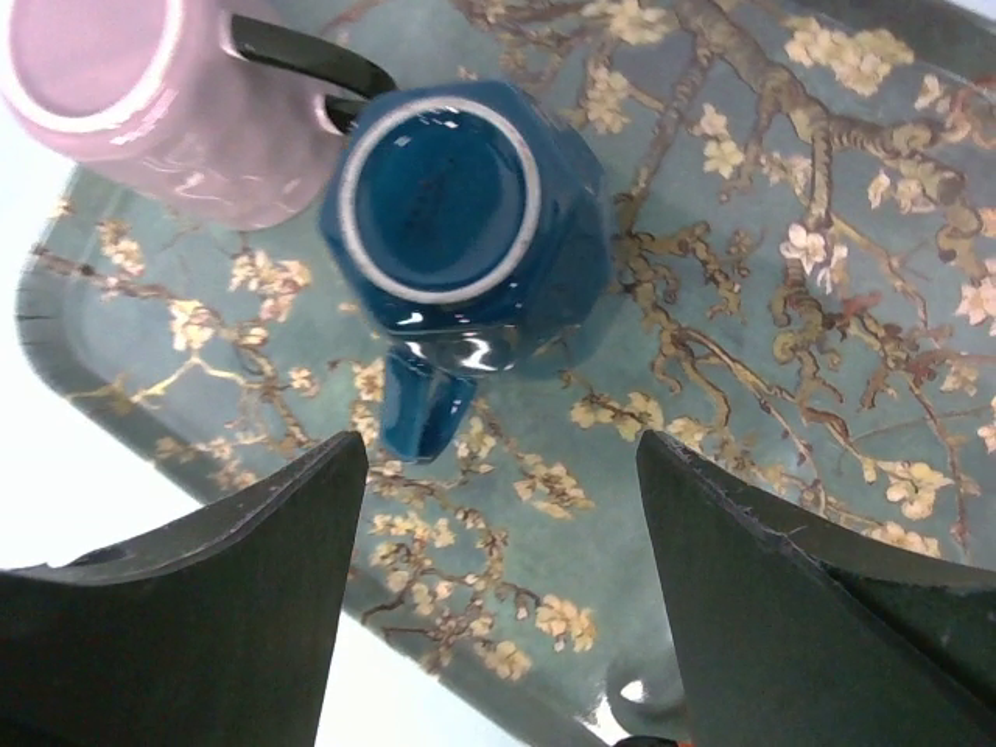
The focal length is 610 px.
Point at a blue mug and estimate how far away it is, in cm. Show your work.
Pixel: (469, 206)
Edge pixels: (429, 88), (510, 368)
Apparent size = √((510 - 429)² + (368 - 88)²) = 291 px
Physical size ≈ 6.8 cm
Depth = focal length × physical size / apparent size = 610 × 6.8 / 291 = 14.3 cm
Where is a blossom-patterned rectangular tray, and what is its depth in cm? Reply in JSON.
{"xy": [797, 156], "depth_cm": 22.8}
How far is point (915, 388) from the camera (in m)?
0.220
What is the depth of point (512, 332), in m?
0.143
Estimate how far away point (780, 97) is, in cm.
23.0
